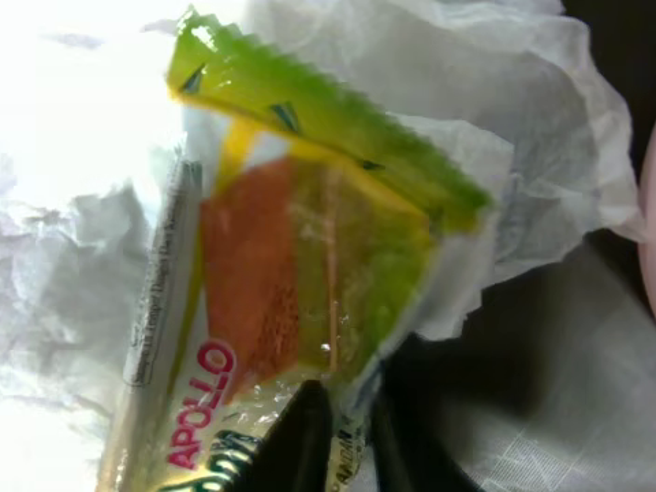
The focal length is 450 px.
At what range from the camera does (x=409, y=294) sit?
0.270 ft

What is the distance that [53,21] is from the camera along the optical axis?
0.089 metres

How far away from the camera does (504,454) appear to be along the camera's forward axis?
0.307ft

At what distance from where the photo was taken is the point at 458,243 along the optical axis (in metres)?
0.081

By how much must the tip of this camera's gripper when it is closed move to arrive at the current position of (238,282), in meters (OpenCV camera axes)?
(-0.019, -0.027, -0.013)

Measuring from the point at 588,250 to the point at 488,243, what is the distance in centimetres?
2.2

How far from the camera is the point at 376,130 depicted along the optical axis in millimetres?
81

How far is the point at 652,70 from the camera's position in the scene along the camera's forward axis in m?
0.080

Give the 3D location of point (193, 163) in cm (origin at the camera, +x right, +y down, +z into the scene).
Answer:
(-2.4, -1.5, 8.0)

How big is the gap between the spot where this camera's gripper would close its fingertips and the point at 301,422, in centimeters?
2.4

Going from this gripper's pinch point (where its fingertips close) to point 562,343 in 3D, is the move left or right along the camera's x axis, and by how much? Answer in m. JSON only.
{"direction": "right", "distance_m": 0.046}

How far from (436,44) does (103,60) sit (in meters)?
0.062

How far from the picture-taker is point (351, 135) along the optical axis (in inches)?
3.20

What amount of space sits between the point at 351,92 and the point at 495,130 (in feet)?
0.089

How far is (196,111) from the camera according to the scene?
0.264 ft

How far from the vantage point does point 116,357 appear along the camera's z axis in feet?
0.261

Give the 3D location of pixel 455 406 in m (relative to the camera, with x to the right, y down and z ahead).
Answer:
(0.028, 0.035, 0.095)

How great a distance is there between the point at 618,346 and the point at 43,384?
107 millimetres

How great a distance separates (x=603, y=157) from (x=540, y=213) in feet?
0.045

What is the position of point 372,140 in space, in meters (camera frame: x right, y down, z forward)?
(0.008, -0.019, 0.081)

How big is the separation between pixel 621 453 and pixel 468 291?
0.049 m
